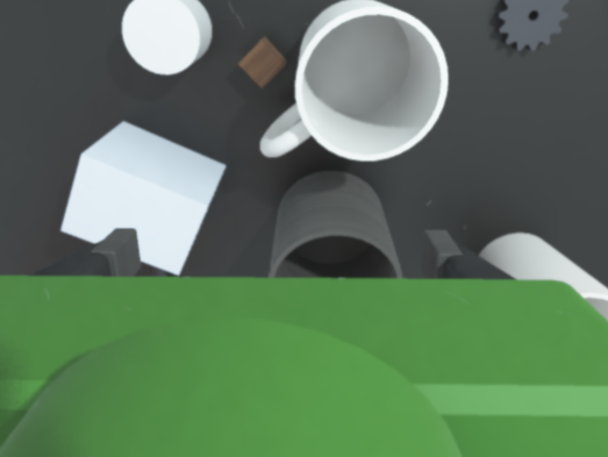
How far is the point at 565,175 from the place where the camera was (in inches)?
13.32

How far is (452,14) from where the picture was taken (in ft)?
0.943

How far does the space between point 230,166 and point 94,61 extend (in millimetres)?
113

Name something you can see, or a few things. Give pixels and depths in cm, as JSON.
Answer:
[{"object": "mug", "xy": [363, 84], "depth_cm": 30.5}, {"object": "gear", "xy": [542, 14], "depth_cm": 27.9}, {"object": "block", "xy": [263, 62], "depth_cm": 28.4}, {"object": "cylinder", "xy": [166, 30], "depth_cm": 26.1}]

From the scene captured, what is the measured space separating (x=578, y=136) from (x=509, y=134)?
48mm

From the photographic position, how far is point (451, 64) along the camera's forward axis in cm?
30.2

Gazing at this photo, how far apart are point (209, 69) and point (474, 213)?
219 millimetres

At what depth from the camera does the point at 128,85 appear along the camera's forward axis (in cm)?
31.2

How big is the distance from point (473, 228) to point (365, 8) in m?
0.209

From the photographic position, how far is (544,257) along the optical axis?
0.321 m

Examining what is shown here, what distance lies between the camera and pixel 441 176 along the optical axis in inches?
13.39

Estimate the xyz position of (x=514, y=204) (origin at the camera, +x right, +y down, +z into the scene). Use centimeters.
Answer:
(15.8, -1.9, 35.0)

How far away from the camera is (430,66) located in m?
0.243

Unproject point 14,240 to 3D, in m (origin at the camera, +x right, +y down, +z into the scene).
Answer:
(-0.230, 0.009, 0.372)

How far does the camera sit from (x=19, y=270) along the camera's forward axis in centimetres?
38.6
